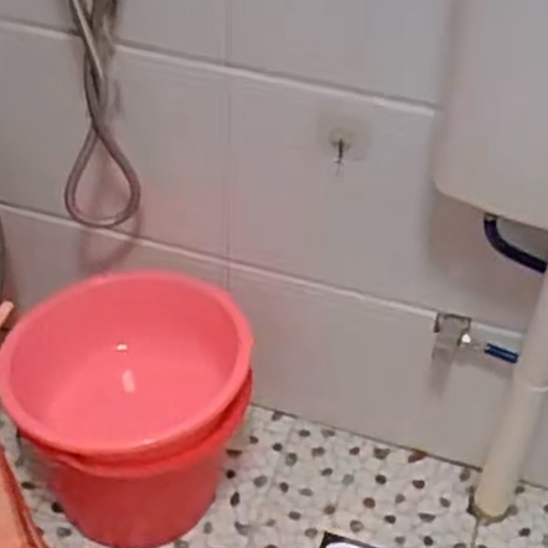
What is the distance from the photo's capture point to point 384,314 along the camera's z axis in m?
1.255

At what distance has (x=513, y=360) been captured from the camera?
117.1cm

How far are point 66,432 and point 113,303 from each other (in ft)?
0.649

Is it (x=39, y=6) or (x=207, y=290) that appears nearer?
(x=39, y=6)

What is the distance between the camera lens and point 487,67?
3.321 feet

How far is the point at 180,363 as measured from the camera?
1.214m

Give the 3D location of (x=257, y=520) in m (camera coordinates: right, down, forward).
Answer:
(-0.024, 0.353, 1.270)

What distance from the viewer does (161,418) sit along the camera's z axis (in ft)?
4.080

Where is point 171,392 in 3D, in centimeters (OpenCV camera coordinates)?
(-14.2, 16.5, 122.9)

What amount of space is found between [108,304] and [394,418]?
0.492m

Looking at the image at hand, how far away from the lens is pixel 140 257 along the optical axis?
4.164 feet

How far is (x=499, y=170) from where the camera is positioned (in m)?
1.183

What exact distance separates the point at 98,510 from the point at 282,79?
63.6 cm

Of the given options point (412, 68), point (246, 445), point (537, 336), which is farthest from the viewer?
point (246, 445)

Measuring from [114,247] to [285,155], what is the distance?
0.314 m

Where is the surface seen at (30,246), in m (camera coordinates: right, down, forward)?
(-0.351, -0.040, 1.273)

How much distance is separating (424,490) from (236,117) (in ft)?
2.073

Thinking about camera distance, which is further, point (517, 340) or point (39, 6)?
point (517, 340)

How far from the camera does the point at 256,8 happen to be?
917mm

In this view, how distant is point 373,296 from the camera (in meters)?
1.239

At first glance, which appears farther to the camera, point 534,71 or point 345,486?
point 345,486

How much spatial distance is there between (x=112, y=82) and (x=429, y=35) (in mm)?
375

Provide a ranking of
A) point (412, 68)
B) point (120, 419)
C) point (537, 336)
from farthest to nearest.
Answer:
point (120, 419) → point (537, 336) → point (412, 68)
